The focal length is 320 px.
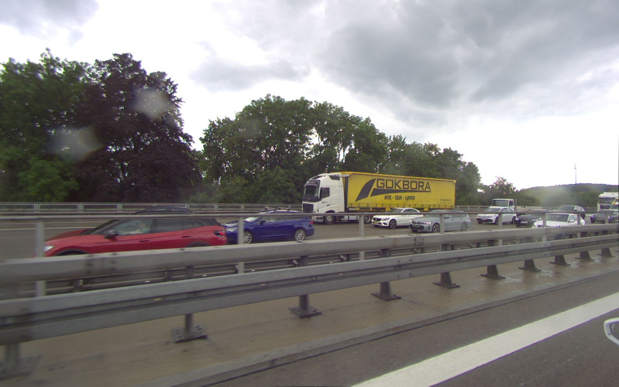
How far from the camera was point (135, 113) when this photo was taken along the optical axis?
32.7 m

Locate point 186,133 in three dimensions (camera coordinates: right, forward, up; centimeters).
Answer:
(-1517, 3854, 727)

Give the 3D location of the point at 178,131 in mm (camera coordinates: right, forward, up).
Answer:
(-14669, 34804, 6796)

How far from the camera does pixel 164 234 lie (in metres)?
8.19

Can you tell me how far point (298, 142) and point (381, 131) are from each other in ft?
55.6

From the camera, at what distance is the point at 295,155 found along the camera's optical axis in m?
40.8

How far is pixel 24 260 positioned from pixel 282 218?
8.78 metres

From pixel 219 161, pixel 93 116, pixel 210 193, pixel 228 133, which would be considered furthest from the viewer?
pixel 219 161

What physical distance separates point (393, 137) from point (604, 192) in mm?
37904

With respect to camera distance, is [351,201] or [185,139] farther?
[185,139]

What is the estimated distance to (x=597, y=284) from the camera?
213 inches

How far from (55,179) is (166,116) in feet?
38.1

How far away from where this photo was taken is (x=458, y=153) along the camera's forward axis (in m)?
65.4

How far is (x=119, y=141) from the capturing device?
32.3 meters

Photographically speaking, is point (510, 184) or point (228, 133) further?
point (510, 184)

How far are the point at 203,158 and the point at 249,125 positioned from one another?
23.2 meters

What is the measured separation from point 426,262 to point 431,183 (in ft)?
92.6

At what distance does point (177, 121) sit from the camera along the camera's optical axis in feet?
123

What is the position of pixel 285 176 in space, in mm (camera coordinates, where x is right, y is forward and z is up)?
(-3281, 39825, 2331)

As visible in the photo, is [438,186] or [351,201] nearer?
[351,201]

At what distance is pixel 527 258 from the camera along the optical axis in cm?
654

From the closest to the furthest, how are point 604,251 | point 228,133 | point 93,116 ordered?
point 604,251 → point 93,116 → point 228,133

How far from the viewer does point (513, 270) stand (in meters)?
6.00
